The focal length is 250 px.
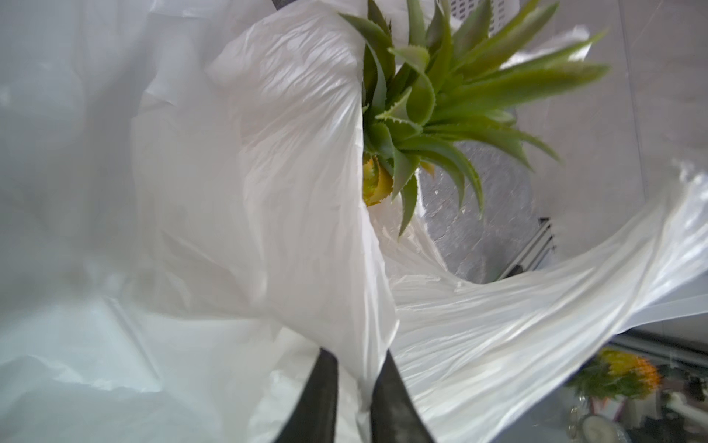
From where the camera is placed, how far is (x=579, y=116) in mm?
560

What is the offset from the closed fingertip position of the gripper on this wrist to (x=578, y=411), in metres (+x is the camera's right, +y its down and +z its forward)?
(0.633, 0.478, 0.602)

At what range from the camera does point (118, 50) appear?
17.7cm

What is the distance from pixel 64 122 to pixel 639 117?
2.773 feet

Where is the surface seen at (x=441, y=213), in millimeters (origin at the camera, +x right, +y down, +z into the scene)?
(144, 2, 404)

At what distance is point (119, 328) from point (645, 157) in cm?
85.1

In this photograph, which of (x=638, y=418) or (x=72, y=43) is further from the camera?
(x=638, y=418)

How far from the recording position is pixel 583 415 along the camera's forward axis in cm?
71.3

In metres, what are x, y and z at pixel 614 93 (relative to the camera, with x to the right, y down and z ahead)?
(0.539, -0.226, 0.509)

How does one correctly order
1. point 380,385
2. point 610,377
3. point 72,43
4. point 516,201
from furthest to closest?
point 610,377, point 516,201, point 72,43, point 380,385

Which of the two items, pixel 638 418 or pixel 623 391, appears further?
pixel 638 418

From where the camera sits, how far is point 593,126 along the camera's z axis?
0.549 meters

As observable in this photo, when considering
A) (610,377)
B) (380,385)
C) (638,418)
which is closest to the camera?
(380,385)

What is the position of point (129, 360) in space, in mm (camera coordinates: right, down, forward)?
(-144, 90, 159)

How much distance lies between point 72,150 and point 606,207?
0.891 metres

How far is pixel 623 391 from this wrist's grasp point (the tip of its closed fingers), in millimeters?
1045

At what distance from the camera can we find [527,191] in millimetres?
605

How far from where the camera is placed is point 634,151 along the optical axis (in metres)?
0.518

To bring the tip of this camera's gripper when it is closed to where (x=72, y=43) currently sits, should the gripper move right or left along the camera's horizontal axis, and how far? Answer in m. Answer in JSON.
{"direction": "left", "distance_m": 0.190}

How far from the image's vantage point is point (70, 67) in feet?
0.544

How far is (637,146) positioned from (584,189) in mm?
120

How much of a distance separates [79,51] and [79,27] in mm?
16

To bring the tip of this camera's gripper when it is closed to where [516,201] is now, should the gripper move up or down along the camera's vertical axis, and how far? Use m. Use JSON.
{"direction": "up", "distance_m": 0.072}

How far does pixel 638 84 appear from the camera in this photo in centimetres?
48.2

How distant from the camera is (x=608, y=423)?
671 millimetres

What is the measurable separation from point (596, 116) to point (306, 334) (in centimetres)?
73.9
